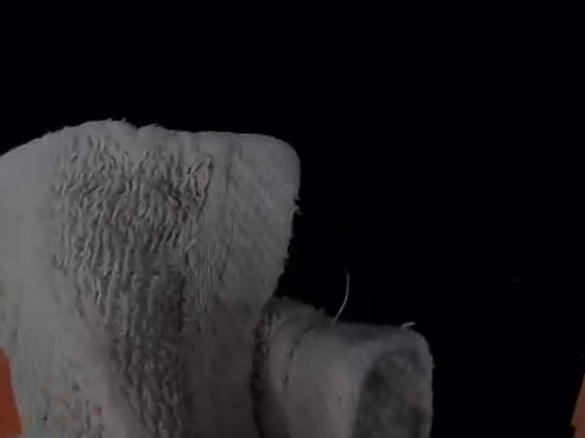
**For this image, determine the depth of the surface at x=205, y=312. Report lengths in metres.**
0.133 m

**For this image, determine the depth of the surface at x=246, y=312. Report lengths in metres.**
0.133 m

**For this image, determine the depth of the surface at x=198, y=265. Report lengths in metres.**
0.135 m

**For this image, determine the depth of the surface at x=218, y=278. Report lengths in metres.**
0.134 m

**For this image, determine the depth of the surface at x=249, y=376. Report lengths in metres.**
0.130 m

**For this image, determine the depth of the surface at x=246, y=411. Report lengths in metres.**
0.129 m

